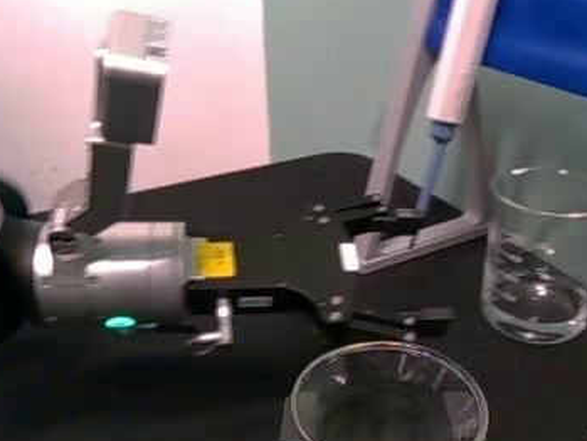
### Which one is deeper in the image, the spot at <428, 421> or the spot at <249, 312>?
The spot at <249, 312> lies farther out.

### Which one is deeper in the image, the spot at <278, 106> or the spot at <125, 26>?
The spot at <278, 106> lies farther out.

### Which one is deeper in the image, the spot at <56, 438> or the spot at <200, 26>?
The spot at <200, 26> lies farther out.

